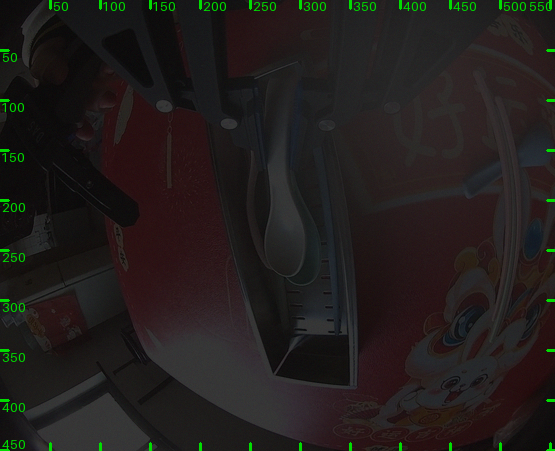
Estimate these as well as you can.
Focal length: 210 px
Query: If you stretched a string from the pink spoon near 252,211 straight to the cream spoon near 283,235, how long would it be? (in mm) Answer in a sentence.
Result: The distance from the pink spoon near 252,211 to the cream spoon near 283,235 is 46mm.
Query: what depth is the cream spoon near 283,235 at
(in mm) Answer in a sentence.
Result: The range from the camera to the cream spoon near 283,235 is 138mm.
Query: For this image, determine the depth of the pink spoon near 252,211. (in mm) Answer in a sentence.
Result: The z-distance from the camera to the pink spoon near 252,211 is 172mm.
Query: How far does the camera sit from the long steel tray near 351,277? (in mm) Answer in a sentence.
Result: The camera sees the long steel tray near 351,277 at a depth of 132mm.
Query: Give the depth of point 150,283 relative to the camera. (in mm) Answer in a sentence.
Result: In this image, the depth of point 150,283 is roughly 330mm.
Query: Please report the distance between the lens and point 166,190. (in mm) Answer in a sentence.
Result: From the viewpoint of this photo, point 166,190 is 254mm away.
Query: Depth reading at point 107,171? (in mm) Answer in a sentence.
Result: The picture puts point 107,171 at a depth of 342mm.
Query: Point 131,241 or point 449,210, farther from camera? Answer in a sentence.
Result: Between point 131,241 and point 449,210, the object deeper in the scene is point 131,241.
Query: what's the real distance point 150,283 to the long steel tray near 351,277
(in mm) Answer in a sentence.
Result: A straight line from point 150,283 to the long steel tray near 351,277 would be 355mm long.
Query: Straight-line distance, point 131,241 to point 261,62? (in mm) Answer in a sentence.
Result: The straight-line distance between point 131,241 and point 261,62 is 364mm.
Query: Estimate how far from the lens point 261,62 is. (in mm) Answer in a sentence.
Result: The distance between the lens and point 261,62 is 166mm.
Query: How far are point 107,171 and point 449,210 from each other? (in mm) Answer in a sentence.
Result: The estimated distance from point 449,210 to point 107,171 is 555mm.
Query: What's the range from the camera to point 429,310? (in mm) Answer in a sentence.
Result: Looking through the camera, point 429,310 is about 145mm away.
